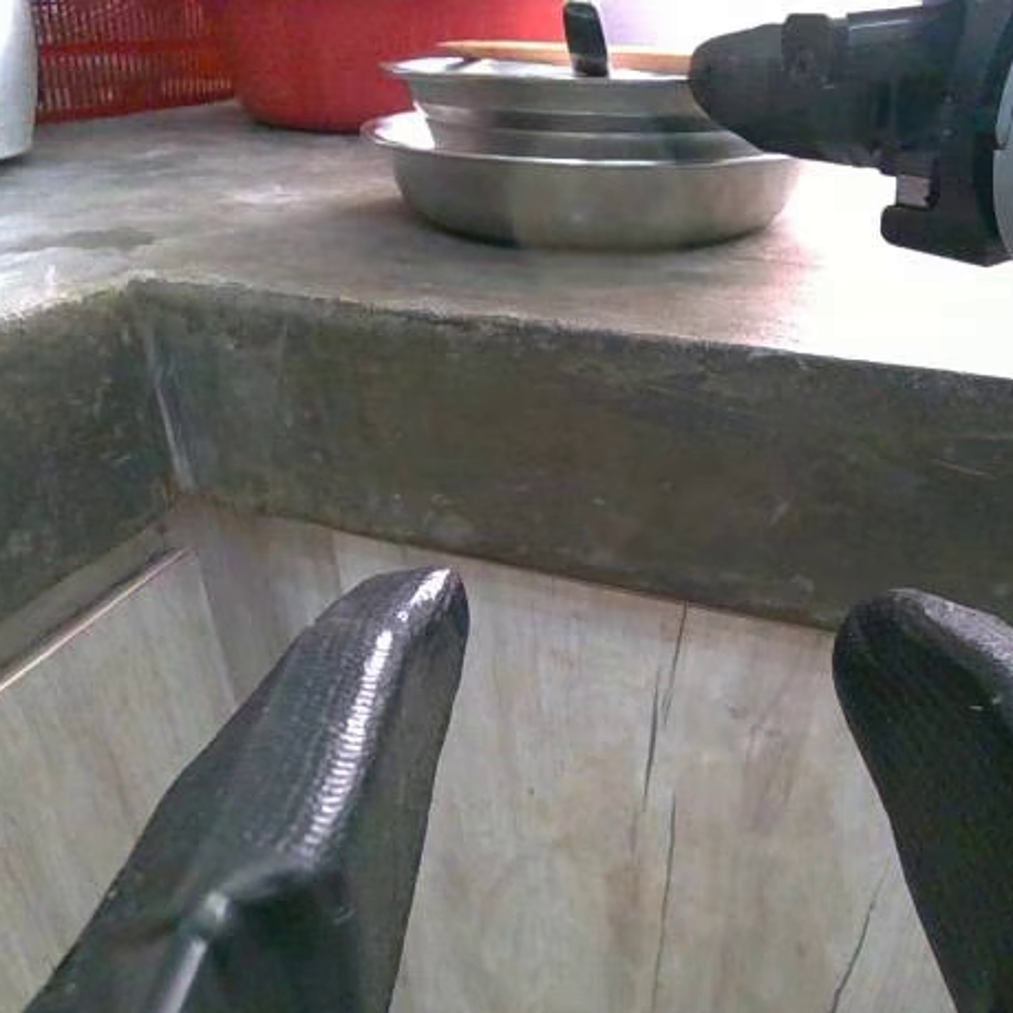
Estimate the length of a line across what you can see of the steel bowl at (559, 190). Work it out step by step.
True span ≈ 13.2 cm
Opposite edges: (395, 171), (775, 215)
Span in the image = √((775 - 395)² + (215 - 171)²) = 383 px
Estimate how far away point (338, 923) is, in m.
0.059
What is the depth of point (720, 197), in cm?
29.0
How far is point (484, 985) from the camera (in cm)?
45.0
